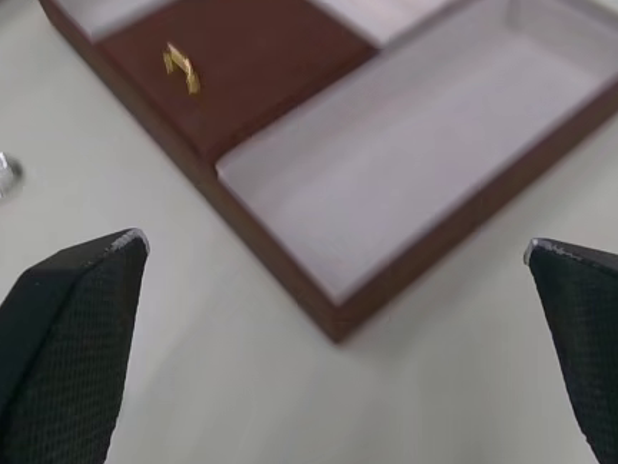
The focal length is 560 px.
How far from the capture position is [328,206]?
0.190 metres

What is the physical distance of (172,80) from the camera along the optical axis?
187 millimetres

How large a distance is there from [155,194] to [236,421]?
0.085 meters

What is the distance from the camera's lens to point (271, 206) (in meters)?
0.191

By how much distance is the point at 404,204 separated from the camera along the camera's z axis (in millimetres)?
190

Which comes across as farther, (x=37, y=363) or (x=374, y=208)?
(x=374, y=208)

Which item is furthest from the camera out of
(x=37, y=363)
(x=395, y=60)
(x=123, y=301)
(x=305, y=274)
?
(x=395, y=60)

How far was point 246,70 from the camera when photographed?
7.36 inches

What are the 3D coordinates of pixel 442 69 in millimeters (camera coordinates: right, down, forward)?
(53, -65, 221)

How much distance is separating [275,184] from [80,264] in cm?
12.3

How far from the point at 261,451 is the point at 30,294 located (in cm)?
9.9

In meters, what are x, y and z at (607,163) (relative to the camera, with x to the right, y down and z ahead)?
(0.104, -0.024, 0.195)

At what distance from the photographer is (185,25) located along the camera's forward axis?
0.201 m

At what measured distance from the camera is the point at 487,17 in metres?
0.224

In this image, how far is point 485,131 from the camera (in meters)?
0.204

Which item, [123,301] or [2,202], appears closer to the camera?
[123,301]

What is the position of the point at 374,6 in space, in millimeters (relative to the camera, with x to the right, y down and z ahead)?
(27, -93, 228)

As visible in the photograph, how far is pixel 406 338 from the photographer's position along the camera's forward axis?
16.5cm

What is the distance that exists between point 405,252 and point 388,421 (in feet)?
0.150

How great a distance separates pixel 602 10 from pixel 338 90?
11.2 cm

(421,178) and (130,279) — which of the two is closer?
(130,279)

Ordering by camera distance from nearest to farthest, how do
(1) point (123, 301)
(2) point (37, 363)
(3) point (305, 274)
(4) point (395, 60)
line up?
(2) point (37, 363)
(1) point (123, 301)
(3) point (305, 274)
(4) point (395, 60)

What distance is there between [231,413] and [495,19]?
0.183 m
